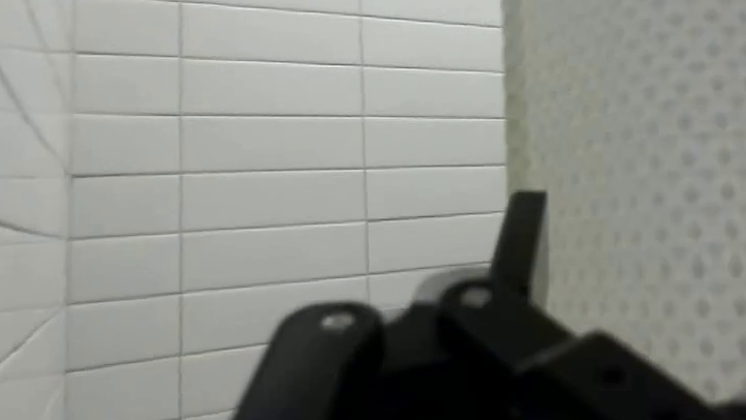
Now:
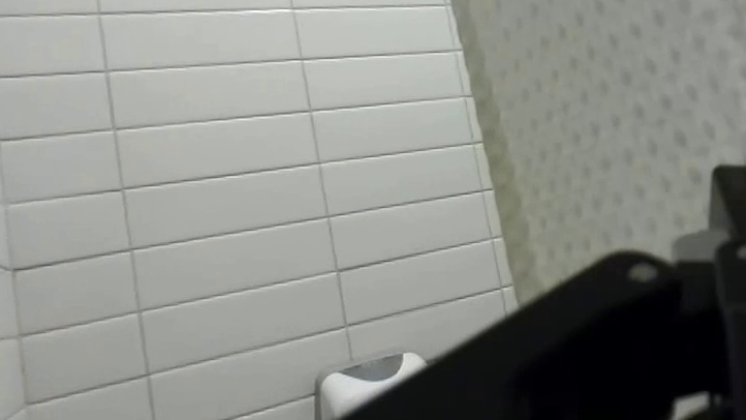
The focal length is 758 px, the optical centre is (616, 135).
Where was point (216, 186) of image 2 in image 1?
[266, 125]
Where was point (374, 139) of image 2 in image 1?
[417, 101]
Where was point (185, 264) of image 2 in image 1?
[228, 193]
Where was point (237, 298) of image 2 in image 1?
[271, 233]
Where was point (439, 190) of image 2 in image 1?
[470, 159]
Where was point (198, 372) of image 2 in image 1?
[227, 297]
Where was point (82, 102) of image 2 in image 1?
[153, 28]
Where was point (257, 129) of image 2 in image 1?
[311, 77]
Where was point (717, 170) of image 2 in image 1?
moved
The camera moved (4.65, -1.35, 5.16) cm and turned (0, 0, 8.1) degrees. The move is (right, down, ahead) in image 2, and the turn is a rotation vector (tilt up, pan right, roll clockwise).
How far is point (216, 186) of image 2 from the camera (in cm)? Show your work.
In image 1: (266, 125)
Lens distortion: small
Corrected for the turn = (266, 125) rotated by (0, 0, -8.1) degrees = (268, 174)
Disparity in x = 268 − 216 = 52 px
Pixels from centre = 268 − 616 = -348 px
Depth = (focal length × move right − pixels from centre × move ahead) / disparity = (758 × 4.65 − (-348) × 5.16) / 52 = (3524.7 − (-1795.68)) / 52 = 5320.38 / 52 = 102.3 cm
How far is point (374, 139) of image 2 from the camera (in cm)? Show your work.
In image 1: (417, 101)
Lens distortion: small
Corrected for the turn = (417, 101) rotated by (0, 0, -8.1) degrees = (414, 129)
Disparity in x = 414 − 374 = 40 px
Pixels from centre = 414 − 616 = -202 px
Depth = (focal length × move right − pixels from centre × move ahead) / disparity = (758 × 4.65 − (-202) × 5.16) / 40 = (3524.7 − (-1042.32)) / 40 = 4567.02 / 40 = 114.2 cm
